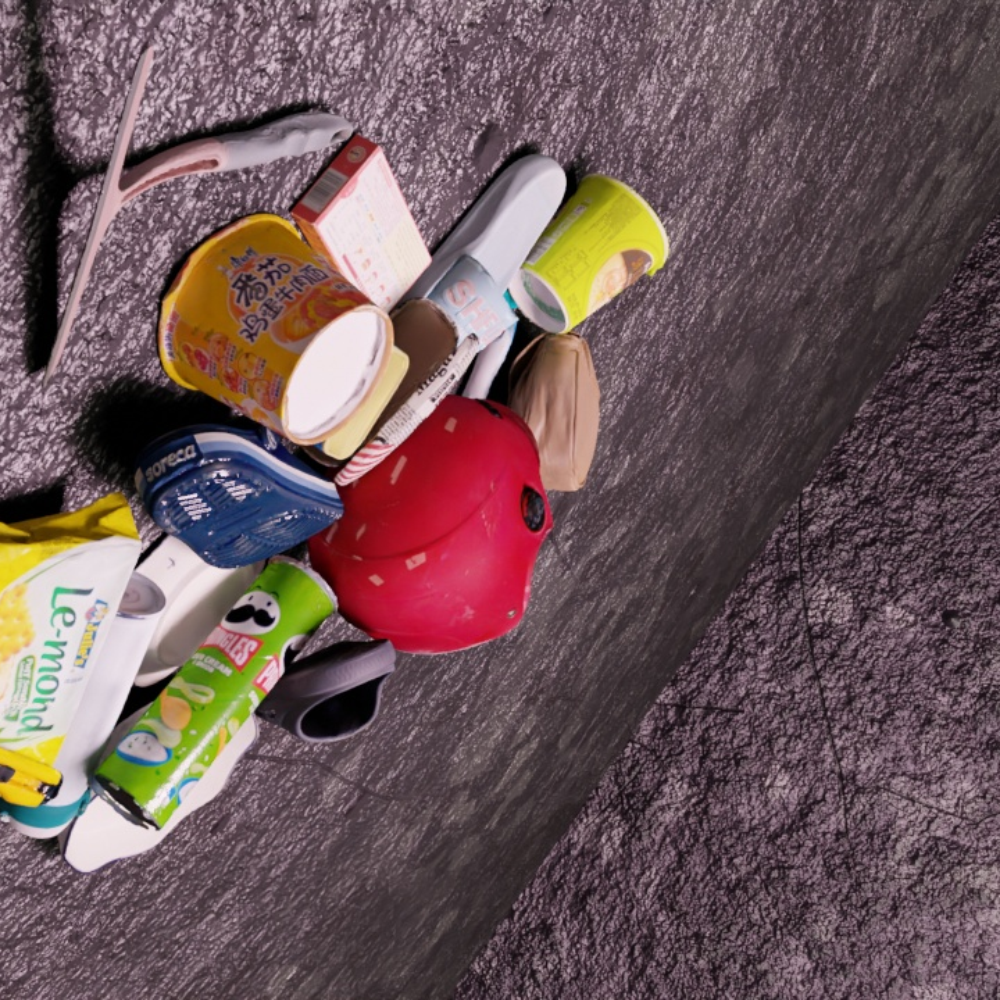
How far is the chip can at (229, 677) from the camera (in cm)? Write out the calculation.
Edges: (311, 567), (116, 810)
Physical span across the view ≈ 24.9 cm
Span in pixels = √((311 - 116)² + (810 - 567)²) = 312 px
Focal length ≈ 1270 px
Distance = focal length · physical span / span in pixels = 1270 · 24.9 / 312 = 101.4 cm
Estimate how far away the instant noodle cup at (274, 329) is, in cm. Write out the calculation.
Edges: (186, 259), (352, 415)
Physical span across the view ≈ 15.7 cm
Span in pixels = √((352 - 186)² + (415 - 259)²) = 228 px
Distance = focal length · physical span / span in pixels = 1270 · 15.7 / 228 = 87.5 cm
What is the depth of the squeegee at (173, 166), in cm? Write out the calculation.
Edges: (44, 378), (353, 126)
Physical span across the view ≈ 24.5 cm
Span in pixels = √((353 - 44)² + (378 - 126)²) = 399 px
Distance = focal length · physical span / span in pixels = 1270 · 24.5 / 399 = 78.0 cm
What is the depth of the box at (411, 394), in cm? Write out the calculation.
Edges: (449, 321), (330, 474)
Physical span across the view ≈ 15.5 cm
Span in pixels = √((449 - 330)² + (474 - 321)²) = 194 px
Distance = focal length · physical span / span in pixels = 1270 · 15.5 / 194 = 101.5 cm
